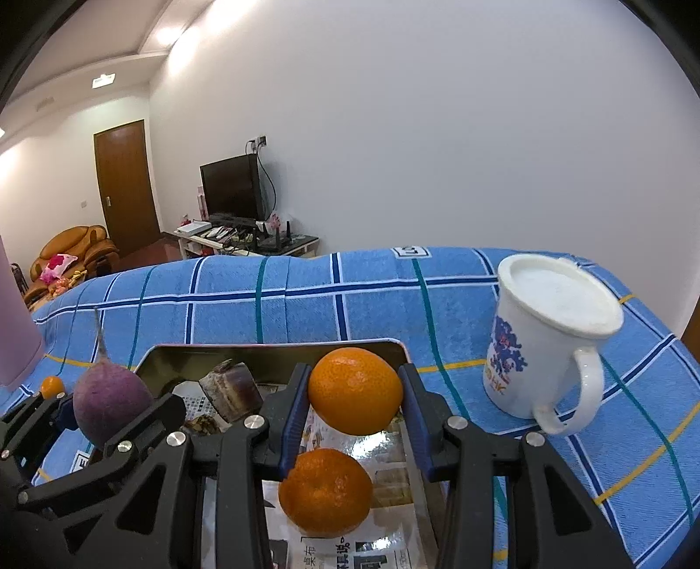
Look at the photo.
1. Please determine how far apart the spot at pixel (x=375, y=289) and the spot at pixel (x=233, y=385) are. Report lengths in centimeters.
14.5 centimeters
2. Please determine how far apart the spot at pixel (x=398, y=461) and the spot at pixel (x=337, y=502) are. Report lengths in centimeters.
6.1 centimeters
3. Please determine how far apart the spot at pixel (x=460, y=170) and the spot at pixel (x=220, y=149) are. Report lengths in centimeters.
187.8 centimeters
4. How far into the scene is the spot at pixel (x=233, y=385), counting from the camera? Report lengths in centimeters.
15.9 centimeters
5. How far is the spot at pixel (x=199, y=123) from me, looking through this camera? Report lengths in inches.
70.6 inches
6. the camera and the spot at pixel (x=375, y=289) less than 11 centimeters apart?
no
